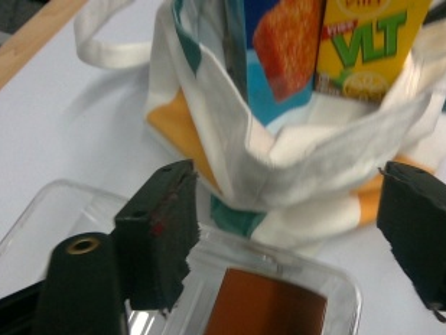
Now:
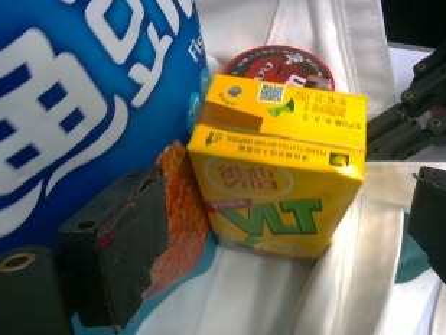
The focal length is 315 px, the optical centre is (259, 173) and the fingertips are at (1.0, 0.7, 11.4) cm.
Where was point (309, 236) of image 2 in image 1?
[390, 58]
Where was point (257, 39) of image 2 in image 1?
out of view
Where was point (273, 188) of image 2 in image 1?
[377, 3]
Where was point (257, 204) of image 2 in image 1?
[360, 25]
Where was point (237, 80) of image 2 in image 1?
out of view
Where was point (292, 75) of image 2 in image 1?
out of view
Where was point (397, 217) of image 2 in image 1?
out of view
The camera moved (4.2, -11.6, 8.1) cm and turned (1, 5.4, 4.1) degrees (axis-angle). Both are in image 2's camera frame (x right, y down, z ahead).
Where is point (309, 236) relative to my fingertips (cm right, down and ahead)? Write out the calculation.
Match in image 1: (390, 58)
Lens distortion: small
Corrected for the turn = (390, 58) rotated by (-1, -5.4, -4.1) degrees = (348, 60)
Shift in y = 60 - 236 = -176 px
Pixels from centre = 60 - 173 = -113 px
Depth = (focal length * move down - pixels from centre * move ahead) / shift = (315 * (-11.6) - (-113) * 8.1) / (-176) = (-3654 - (-915.3)) / (-176) = -2738.7 / (-176) = 15.6 cm
Right of the camera = (x - centre x) * depth / focal length = (309 - 259) * 15.6 / 315 = 2.5 cm
Down from the camera = (y - centre y) * depth / focal length = (236 - 173) * 15.6 / 315 = 3.1 cm
Offset = (right, down, depth) - fingertips = (2.5, 3.1, 15.6) - (1.0, 0.7, 11.4) = (1.5, 2.4, 4.2) cm
Would closing now pinch that exact spot? no
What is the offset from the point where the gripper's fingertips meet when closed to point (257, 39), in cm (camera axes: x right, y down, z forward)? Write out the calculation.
Match in image 1: out of view, so can't triangulate
Estimated depth ~ 22.0 cm
Right of the camera = (x - centre x) * depth / focal length = (257 - 259) * 22.0 / 315 = -0.1 cm
Down from the camera = (y - centre y) * depth / focal length = (39 - 173) * 22.0 / 315 = -9.4 cm
Offset = (right, down, depth) - fingertips = (-0.1, -9.4, 22.0) - (1.0, 0.7, 11.4) = (-1.1, -10.1, 10.6) cm
Would closing now pinch that exact spot? no
